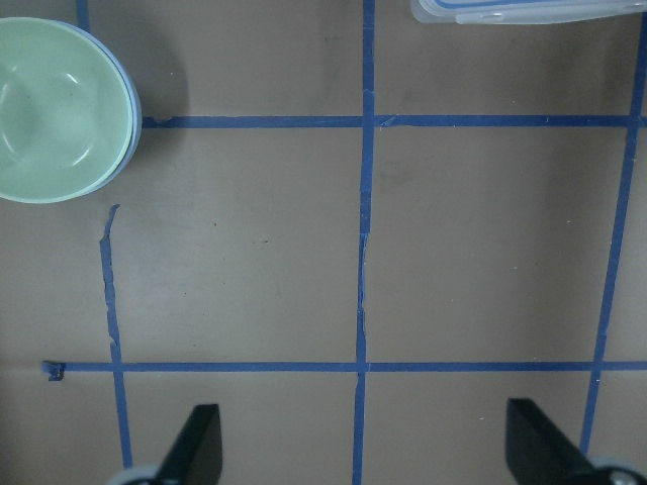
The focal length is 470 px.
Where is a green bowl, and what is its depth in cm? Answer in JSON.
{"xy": [57, 110], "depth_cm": 40.6}
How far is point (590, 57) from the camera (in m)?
0.408
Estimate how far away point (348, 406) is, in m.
0.486
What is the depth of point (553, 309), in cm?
46.1
